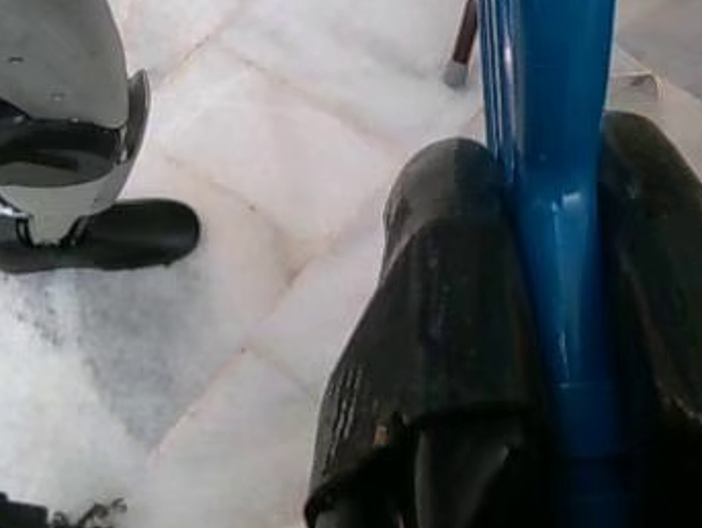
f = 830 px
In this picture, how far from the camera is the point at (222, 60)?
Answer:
92.0 centimeters
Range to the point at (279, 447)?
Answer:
79.5 centimeters
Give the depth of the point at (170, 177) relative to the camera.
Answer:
86.9 centimeters
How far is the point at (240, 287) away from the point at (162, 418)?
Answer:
14.2 centimeters
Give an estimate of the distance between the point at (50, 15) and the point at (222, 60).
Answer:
55.9 centimeters
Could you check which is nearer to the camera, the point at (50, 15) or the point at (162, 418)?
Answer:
the point at (50, 15)
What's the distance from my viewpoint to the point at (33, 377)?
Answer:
79.0 centimeters
